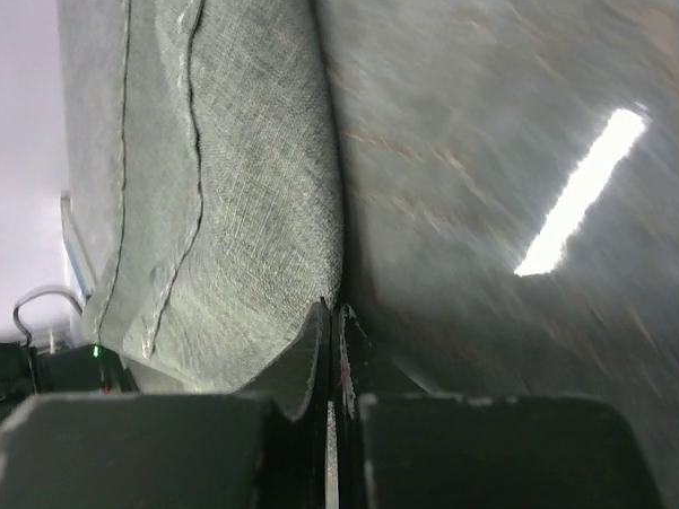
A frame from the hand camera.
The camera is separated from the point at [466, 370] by 11.7 cm.
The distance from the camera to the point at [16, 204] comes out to 66.2 cm.
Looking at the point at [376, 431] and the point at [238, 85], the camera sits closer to the point at [376, 431].
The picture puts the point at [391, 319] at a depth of 13.6 cm.
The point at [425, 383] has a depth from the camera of 12.9 cm.
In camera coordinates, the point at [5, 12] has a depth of 51.8 cm.
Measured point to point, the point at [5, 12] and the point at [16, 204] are 27.2 cm apart.
